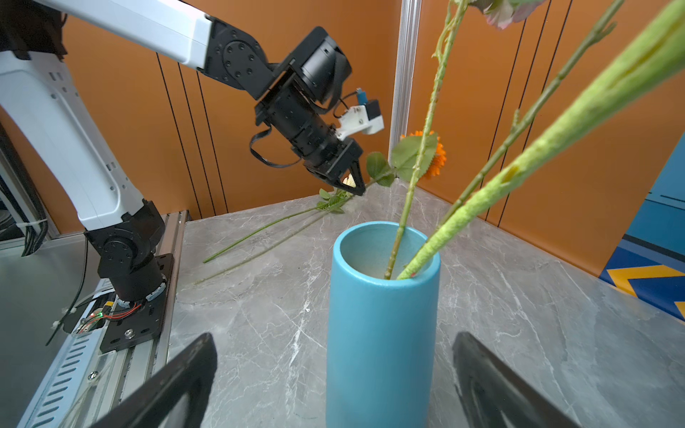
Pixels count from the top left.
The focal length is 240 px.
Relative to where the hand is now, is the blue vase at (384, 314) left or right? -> It's right for the blue vase at (384, 314).
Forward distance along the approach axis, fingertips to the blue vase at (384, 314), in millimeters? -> 37 millimeters in the pointing direction.
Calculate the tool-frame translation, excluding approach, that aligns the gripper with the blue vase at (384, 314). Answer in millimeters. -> You'd move 31 millimeters right and 28 millimeters down.
